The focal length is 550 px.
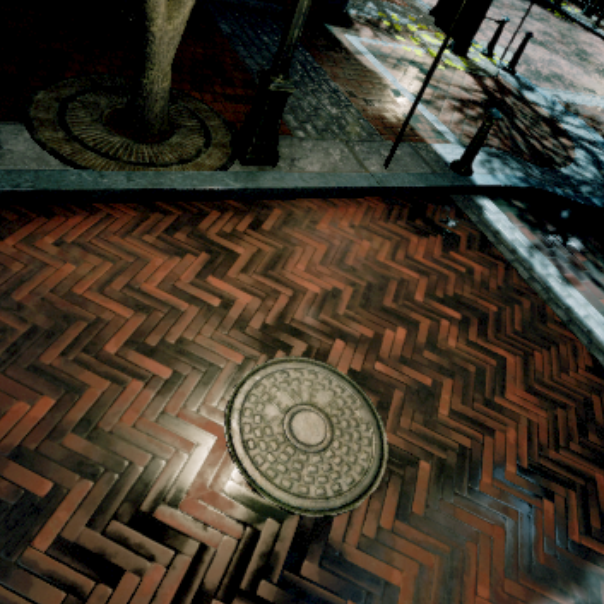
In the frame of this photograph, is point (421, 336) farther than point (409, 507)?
Yes

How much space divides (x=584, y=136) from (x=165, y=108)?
25.9 ft

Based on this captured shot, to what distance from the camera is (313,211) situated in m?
5.18

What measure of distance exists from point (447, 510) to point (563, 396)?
1674mm

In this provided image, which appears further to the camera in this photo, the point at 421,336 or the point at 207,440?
the point at 421,336

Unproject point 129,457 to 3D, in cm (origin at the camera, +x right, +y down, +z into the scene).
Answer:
(-90, 79, 315)

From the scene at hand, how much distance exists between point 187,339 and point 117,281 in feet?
2.18

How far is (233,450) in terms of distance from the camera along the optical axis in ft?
11.0

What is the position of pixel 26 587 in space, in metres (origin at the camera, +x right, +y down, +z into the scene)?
(-1.17, 1.19, 2.67)

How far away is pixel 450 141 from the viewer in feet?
23.0

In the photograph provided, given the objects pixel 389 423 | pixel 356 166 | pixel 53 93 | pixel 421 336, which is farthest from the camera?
pixel 356 166

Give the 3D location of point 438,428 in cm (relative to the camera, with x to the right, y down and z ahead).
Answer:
(95, 84, 392)

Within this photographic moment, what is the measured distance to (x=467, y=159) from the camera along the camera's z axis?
6.26 metres

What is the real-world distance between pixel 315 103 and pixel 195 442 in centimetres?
459

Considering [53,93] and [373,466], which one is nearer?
[373,466]

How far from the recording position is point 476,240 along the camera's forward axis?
18.9 feet

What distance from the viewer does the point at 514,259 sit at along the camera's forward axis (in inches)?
225

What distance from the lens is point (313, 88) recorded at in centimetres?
679

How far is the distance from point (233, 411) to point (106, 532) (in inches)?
35.7

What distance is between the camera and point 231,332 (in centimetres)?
391

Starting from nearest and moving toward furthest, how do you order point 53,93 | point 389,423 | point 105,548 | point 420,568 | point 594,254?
point 105,548
point 420,568
point 389,423
point 53,93
point 594,254

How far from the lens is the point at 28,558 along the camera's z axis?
8.98 ft

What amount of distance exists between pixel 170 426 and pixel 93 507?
55cm
